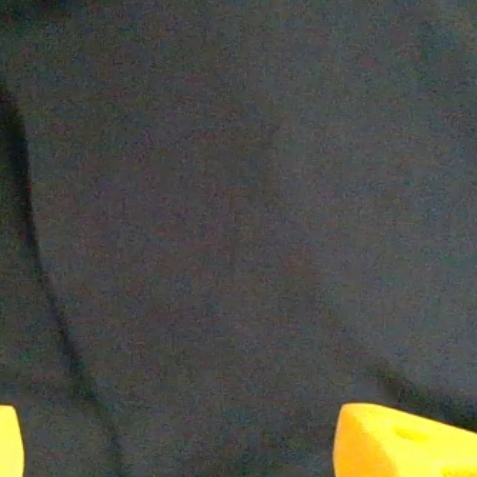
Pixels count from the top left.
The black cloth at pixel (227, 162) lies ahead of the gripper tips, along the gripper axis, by 0.128 meters.
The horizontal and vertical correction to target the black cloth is 0.019 meters right and 0.003 meters up.
